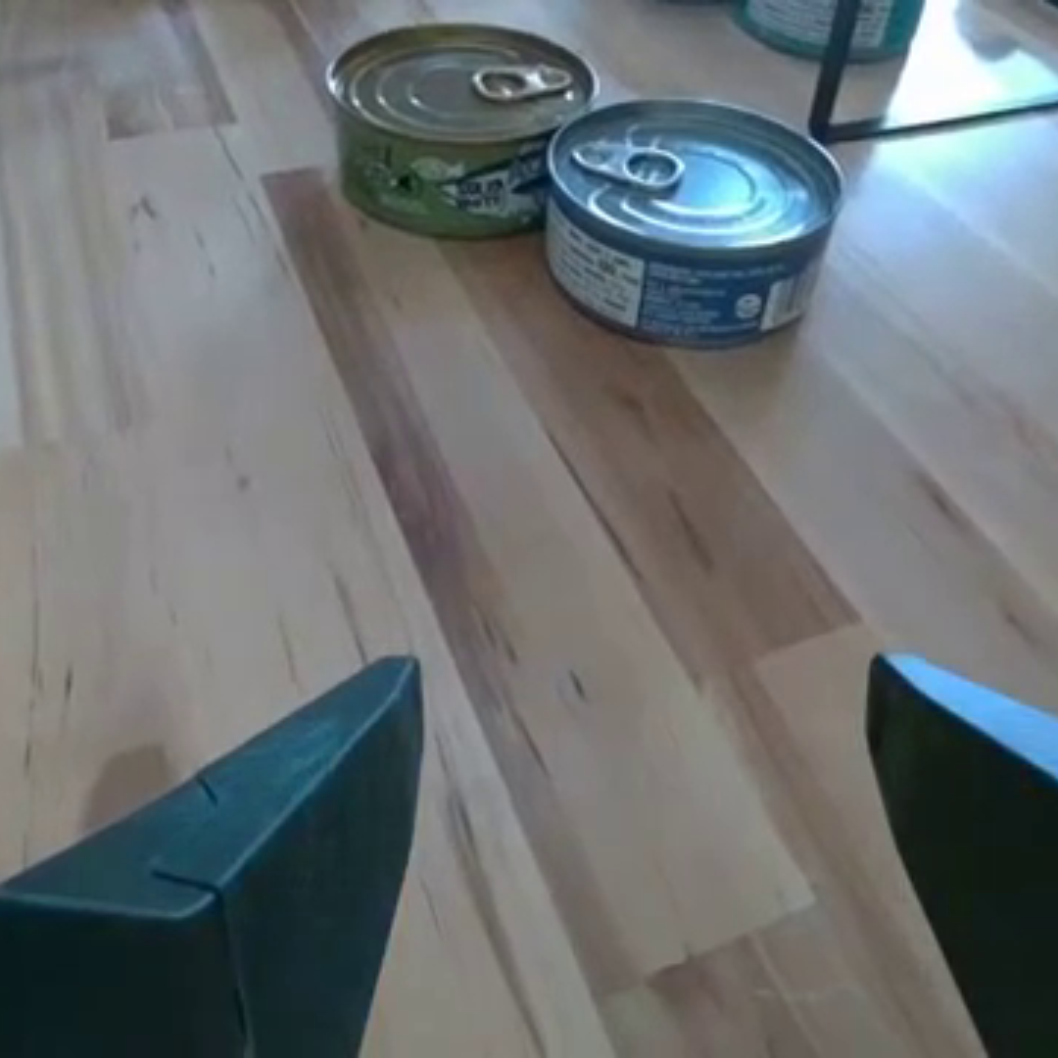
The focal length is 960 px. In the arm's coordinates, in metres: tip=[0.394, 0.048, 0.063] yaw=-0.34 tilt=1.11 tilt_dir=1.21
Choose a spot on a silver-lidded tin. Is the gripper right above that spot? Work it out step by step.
Silver-lidded tin: at (697, 192)
Going straight down, the gripper lands at: (616, 935)
Gap right in the picture ≈ 0.026 m
Gap up in the picture ≈ 0.195 m
Picture right, in the arm's axes = (cos(yaw), sin(yaw)) = (cos(-0.34), sin(-0.34)) = (0.943, -0.333)
Picture up, in the arm's axes = (-sin(yaw), cos(yaw)) = (0.333, 0.943)
Move = gap right * picture right + gap up * picture up = 0.026 * (0.943, -0.333) + 0.195 * (0.333, 0.943) = (0.089, 0.175) m
Goal = tip + move = (0.394, 0.048) + (0.089, 0.175) = (0.483, 0.223) m
Distance to move = sqrt(0.089^2 + 0.175^2) = 0.196 m
Lined up (within 0.02 m)? 0.196 >= 0.02, so no
